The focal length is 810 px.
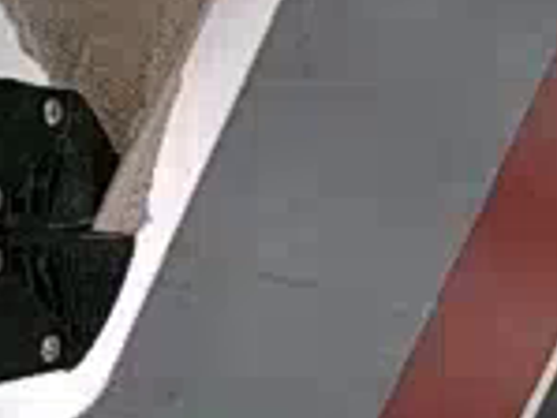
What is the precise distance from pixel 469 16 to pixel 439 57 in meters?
0.129

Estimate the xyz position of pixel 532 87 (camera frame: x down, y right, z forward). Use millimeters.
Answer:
(-335, 701, 2163)

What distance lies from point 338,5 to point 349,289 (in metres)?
0.690

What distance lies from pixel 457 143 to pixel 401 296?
430 mm

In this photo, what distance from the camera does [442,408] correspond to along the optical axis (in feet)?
8.067

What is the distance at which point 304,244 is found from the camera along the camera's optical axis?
6.004 ft

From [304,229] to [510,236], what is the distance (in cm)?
83.3

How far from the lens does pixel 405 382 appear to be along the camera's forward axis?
227.2 cm

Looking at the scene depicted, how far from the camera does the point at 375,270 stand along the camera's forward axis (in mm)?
2012

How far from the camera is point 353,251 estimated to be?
1939 millimetres

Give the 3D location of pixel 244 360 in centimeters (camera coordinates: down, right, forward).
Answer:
(33.9, -6.8, 183.8)

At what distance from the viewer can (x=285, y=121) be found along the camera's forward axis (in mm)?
1670

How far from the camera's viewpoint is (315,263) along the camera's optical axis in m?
1.873

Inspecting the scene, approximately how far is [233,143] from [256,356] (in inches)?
20.51

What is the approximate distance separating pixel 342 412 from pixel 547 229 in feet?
2.941

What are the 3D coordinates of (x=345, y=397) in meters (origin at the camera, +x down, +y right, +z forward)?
(0.496, 0.182, 2.121)

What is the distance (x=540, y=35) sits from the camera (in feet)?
6.878

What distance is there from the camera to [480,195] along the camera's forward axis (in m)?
2.189
